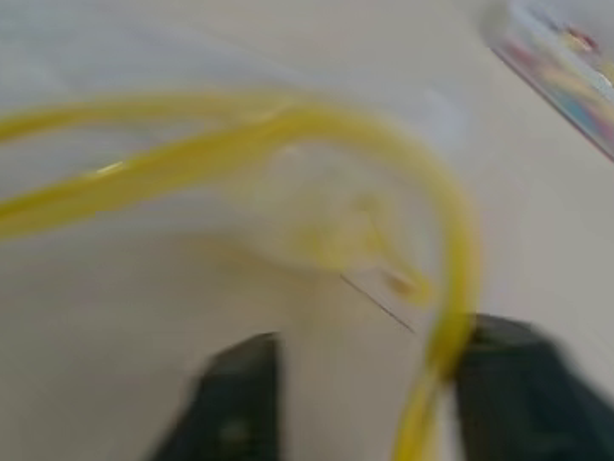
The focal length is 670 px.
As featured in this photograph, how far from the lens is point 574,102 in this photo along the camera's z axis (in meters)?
0.306

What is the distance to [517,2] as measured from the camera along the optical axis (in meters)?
0.318

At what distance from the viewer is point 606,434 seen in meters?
0.070

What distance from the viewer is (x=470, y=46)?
1.014 ft

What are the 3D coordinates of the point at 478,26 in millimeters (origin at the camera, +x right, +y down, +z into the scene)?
(80, -95, 324)

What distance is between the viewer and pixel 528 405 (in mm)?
75

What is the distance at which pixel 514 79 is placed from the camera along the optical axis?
309mm

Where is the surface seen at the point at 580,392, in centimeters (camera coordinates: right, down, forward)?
(3.1, 1.8, 7.5)

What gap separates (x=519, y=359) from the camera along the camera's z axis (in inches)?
3.20

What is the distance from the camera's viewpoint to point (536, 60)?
1.025ft

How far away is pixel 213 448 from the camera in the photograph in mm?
72
